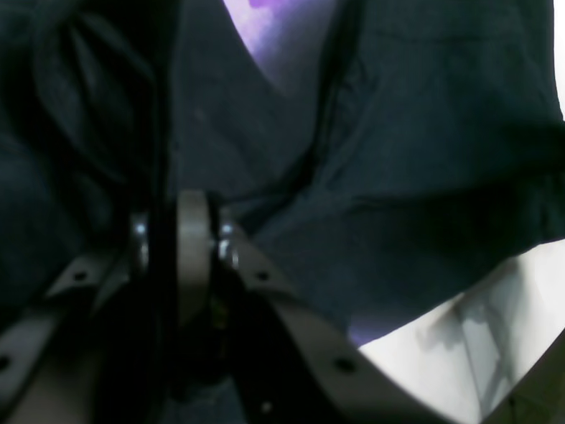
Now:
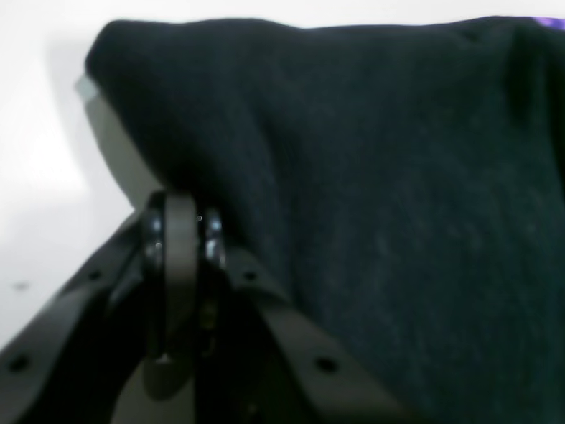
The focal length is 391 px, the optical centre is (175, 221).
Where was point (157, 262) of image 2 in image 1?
on the gripper
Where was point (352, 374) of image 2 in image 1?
on the gripper
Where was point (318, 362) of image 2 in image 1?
on the gripper
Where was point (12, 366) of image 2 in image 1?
on the gripper
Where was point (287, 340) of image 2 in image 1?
on the gripper
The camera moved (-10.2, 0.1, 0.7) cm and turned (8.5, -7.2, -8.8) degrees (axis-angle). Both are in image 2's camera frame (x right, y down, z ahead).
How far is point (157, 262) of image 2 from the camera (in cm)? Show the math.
In image 1: it moves with the camera, so can't triangulate
Depth ≈ 9.4 cm
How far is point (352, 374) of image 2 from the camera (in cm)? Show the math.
In image 1: it moves with the camera, so can't triangulate
Depth ≈ 6.1 cm
